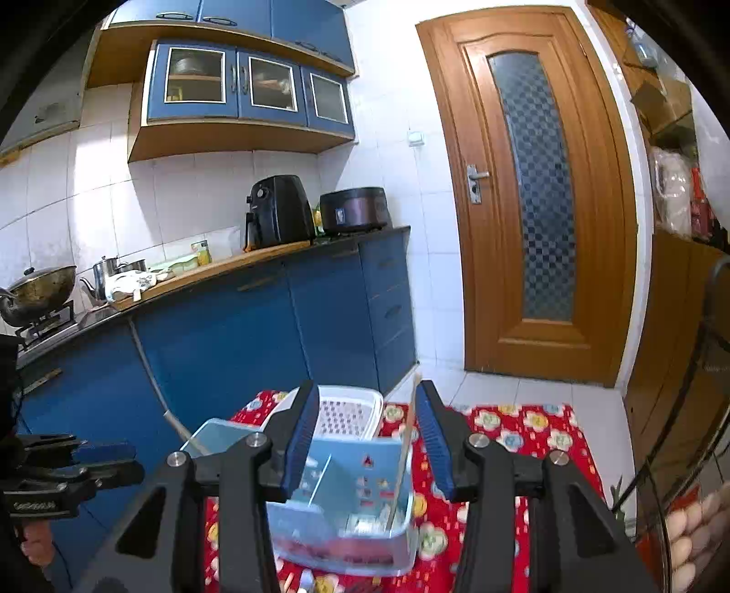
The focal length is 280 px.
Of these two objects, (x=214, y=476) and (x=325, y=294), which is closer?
(x=214, y=476)

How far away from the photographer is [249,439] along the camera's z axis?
74mm

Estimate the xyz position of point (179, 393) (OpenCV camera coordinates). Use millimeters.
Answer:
(-453, 186, 556)

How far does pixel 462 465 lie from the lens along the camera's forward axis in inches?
2.63

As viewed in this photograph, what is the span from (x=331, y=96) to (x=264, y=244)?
907 mm

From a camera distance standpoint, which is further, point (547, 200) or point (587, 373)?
point (587, 373)

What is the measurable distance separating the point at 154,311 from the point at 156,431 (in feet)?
0.95

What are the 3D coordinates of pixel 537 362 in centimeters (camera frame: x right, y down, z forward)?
(85.4, 22.6, 119.6)

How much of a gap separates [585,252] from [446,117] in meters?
0.87

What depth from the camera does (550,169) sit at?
87.7 centimetres

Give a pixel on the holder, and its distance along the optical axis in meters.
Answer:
[346,506], 0.214 meters

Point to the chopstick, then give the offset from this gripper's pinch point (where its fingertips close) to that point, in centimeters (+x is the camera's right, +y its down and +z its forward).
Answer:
(404, 451), offset (2.5, 5.4, 4.3)

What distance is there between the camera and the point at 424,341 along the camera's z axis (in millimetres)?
1581

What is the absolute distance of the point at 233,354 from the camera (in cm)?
68.4

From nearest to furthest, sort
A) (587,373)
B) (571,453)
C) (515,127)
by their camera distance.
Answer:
1. (571,453)
2. (515,127)
3. (587,373)

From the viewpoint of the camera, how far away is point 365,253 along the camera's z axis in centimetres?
113.4

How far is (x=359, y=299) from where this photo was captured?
1128 millimetres

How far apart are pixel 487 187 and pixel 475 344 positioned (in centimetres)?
78.1

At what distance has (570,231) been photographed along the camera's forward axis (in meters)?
0.93

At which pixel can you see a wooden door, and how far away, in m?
(534, 191), 0.957 m
